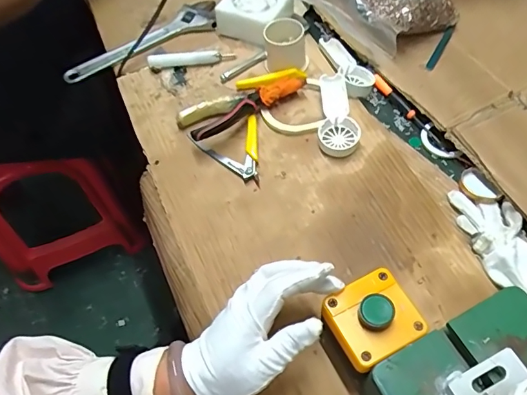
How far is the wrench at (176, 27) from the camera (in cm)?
60.4
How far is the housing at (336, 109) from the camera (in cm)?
53.4
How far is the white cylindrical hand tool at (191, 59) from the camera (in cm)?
58.8
